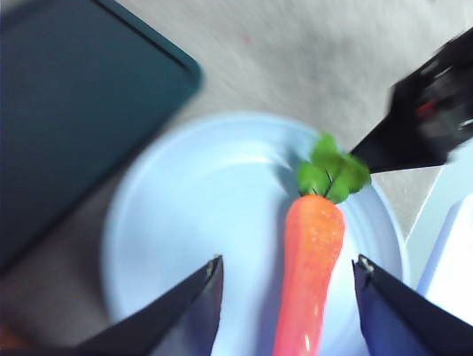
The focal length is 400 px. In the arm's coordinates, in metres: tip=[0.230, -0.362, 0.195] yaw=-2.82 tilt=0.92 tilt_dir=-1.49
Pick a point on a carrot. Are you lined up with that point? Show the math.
Carrot: pixel (310, 277)
Going straight down, the gripper lands at: (213, 350)
Error right in the picture ≈ 0.059 m
Error up in the picture ≈ 0.045 m
Picture right, in the arm's axes = (cos(yaw), sin(yaw)) = (cos(-2.82), sin(-2.82)) = (-0.949, -0.316)
Picture up, in the arm's axes = (-sin(yaw), cos(yaw)) = (0.316, -0.949)
Move = error right × picture right + error up × picture up = 0.059 × (-0.949, -0.316) + 0.045 × (0.316, -0.949) = (-0.042, -0.061) m
Target = tip + move = (0.230, -0.362) + (-0.042, -0.061) = (0.188, -0.423) m
Length of the move = √((-0.042)² + (-0.061)²) = 0.074 m
Lined up (within 0.02 m)? 0.074 ≥ 0.02, so no
